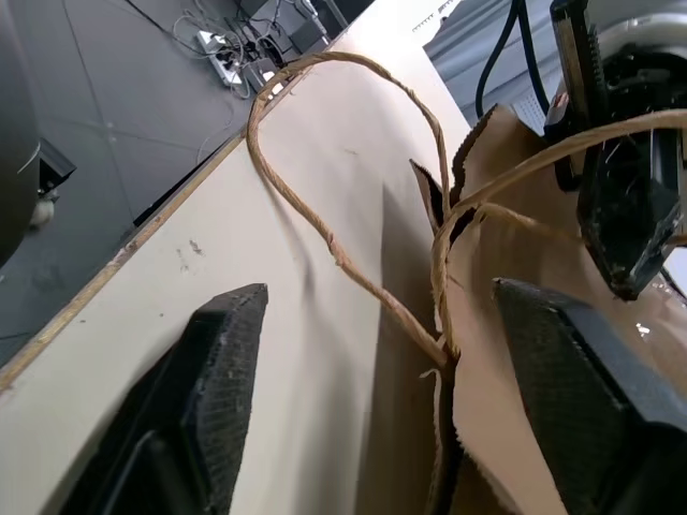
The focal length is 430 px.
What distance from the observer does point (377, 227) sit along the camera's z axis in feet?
0.64

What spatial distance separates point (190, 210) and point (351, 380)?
0.221 ft

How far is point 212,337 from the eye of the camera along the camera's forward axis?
0.246ft

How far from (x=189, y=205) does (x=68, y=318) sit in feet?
0.14

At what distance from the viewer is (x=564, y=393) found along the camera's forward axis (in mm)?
72

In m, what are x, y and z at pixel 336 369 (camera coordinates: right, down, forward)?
(-0.001, 0.034, 0.124)

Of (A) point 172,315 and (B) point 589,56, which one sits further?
(B) point 589,56

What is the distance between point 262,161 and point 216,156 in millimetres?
16

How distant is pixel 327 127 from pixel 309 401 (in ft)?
0.43

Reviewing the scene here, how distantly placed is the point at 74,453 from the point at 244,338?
34mm

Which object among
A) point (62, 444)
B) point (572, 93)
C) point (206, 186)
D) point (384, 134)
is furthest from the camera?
point (384, 134)

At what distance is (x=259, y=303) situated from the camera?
10.0 centimetres

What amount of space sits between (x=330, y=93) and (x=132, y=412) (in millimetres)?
192

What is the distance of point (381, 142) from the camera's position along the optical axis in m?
0.26

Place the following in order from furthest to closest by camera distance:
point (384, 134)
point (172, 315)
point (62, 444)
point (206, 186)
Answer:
point (384, 134) > point (206, 186) > point (172, 315) > point (62, 444)

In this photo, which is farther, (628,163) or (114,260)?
(628,163)

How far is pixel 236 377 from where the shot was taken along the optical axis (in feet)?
0.26

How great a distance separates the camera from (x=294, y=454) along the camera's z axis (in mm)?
98

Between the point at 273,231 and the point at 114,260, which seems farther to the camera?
the point at 273,231

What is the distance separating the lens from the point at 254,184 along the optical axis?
130 millimetres

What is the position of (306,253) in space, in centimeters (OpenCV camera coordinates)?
(-1.0, -0.1, 13.6)

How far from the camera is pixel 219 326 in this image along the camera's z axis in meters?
0.08

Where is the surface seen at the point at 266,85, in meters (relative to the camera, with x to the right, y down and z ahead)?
(-0.027, -0.065, 0.159)
